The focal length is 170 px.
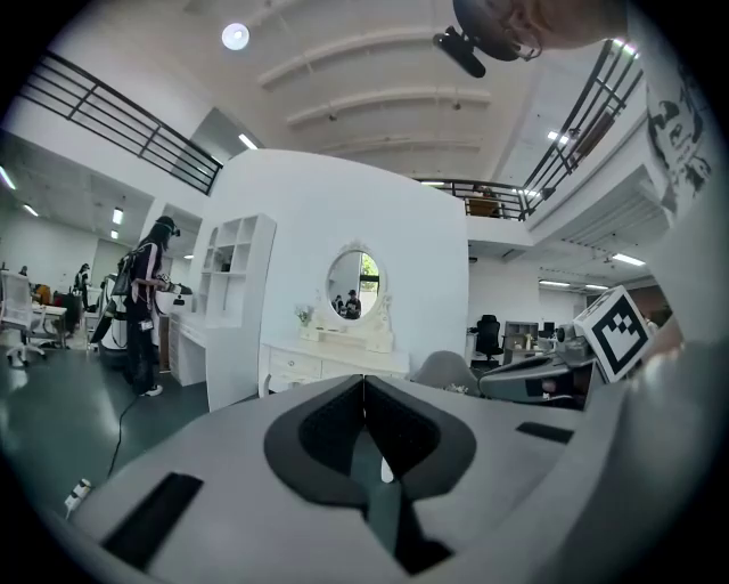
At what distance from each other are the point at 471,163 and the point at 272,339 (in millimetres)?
6147

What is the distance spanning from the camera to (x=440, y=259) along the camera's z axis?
1.271m

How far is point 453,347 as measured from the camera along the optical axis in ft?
3.875

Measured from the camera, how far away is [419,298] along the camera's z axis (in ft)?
4.162

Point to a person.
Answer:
(141, 302)

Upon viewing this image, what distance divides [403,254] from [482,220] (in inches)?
95.36

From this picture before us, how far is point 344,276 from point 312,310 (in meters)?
0.399

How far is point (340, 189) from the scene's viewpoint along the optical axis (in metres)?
1.559

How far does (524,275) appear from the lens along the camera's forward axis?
3.050m

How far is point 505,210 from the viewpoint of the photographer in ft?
8.975

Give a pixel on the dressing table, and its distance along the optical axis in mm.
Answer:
(332,363), 922 mm

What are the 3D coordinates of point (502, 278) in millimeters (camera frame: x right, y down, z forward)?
(2995, -303, 3153)

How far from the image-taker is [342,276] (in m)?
1.442

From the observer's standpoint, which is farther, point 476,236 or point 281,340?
point 476,236

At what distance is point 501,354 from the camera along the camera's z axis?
115.43 inches

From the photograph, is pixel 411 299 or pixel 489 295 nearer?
pixel 411 299

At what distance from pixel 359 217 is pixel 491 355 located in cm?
364.8

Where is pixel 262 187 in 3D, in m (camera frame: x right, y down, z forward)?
(-1.341, -1.377, 1.847)

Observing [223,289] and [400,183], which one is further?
[223,289]
